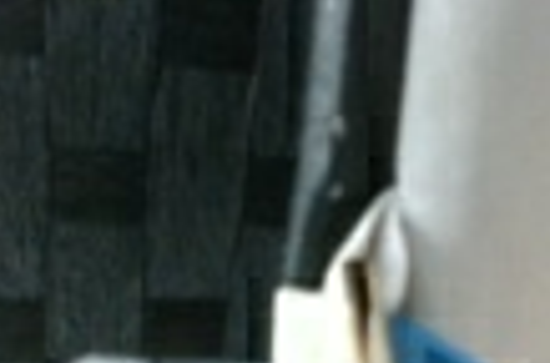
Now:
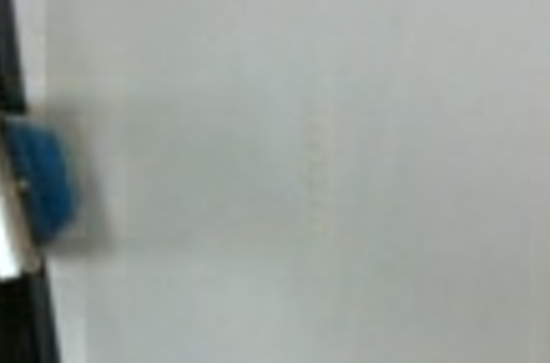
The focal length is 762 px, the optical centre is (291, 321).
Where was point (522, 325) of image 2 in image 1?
out of view
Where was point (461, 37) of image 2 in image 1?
out of view
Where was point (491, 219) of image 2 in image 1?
out of view
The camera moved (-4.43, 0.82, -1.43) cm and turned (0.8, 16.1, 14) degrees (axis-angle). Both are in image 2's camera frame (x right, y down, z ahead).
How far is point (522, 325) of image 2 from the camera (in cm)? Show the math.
Same point in image 1: out of view, so can't triangulate
Depth: about 25.5 cm
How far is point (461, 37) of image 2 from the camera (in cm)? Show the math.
Same point in image 1: out of view, so can't triangulate
Depth: about 22.7 cm
